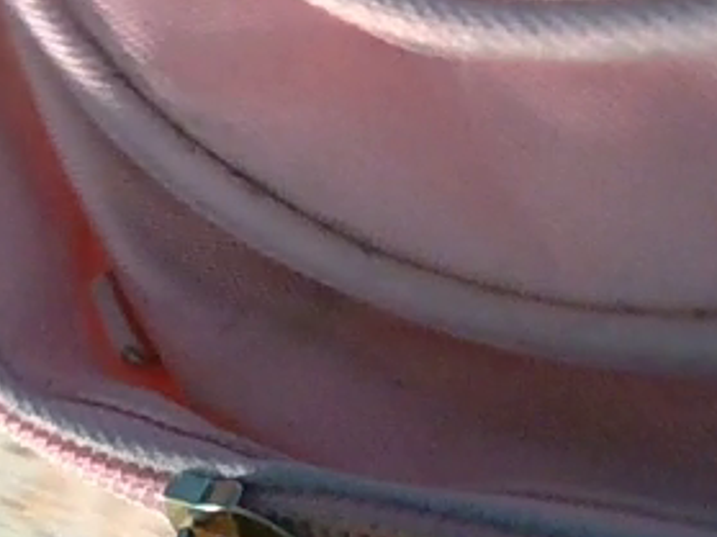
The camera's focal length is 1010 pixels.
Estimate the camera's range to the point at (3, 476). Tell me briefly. Roughly 15.3 centimetres from the viewpoint.
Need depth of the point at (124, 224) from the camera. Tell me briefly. The camera is 11.7 centimetres from the point at (124, 224).
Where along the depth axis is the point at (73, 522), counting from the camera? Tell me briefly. It's 15.2 centimetres away.
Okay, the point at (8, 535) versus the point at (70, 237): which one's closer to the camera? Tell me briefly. The point at (70, 237), I think.
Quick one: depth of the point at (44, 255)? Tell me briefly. Maybe 11.8 centimetres.
